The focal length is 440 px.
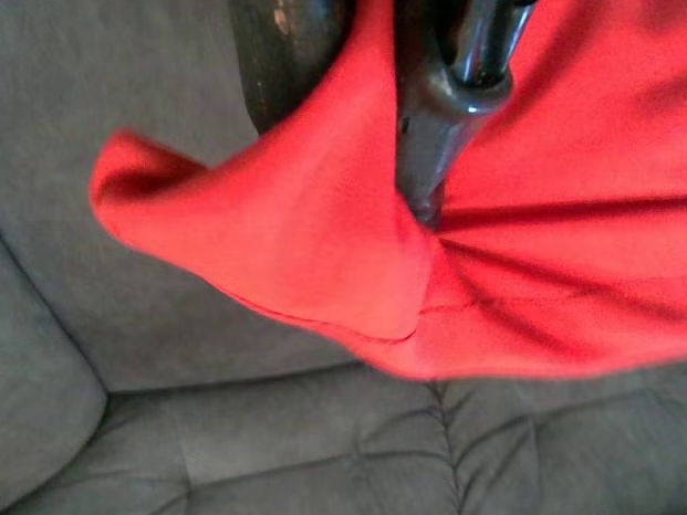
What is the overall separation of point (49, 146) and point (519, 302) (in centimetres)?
35.5

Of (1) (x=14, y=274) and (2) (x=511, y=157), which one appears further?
(1) (x=14, y=274)

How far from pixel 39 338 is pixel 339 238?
19.23 inches

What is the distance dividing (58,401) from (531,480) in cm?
66.1

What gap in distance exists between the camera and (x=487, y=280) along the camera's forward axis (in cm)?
10.1

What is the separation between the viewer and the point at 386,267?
0.068 metres

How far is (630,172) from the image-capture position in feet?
0.319

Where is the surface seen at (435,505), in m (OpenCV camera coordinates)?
(0.135, 0.366, 0.640)

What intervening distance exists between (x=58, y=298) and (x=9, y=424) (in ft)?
0.476

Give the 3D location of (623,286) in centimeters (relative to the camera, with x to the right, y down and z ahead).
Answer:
(6.7, 0.7, 10.3)

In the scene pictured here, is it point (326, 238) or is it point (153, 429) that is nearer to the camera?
point (326, 238)

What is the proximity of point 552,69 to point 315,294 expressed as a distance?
0.235 feet

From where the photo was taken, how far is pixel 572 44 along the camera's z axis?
0.298 ft

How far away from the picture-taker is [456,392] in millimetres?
717

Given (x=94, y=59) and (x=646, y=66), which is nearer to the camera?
(x=646, y=66)

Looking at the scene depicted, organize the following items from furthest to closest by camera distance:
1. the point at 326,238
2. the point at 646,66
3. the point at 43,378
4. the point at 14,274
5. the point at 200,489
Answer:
the point at 200,489 > the point at 43,378 > the point at 14,274 > the point at 646,66 > the point at 326,238

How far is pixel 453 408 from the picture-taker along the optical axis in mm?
710

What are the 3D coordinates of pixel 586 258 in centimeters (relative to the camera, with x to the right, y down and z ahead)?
(5.7, 0.0, 10.2)

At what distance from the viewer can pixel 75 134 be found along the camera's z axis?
322 millimetres

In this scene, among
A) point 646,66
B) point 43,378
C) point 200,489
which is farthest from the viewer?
point 200,489

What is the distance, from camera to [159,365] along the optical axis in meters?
0.555

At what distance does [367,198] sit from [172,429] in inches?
24.74

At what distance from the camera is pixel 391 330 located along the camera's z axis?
0.279ft
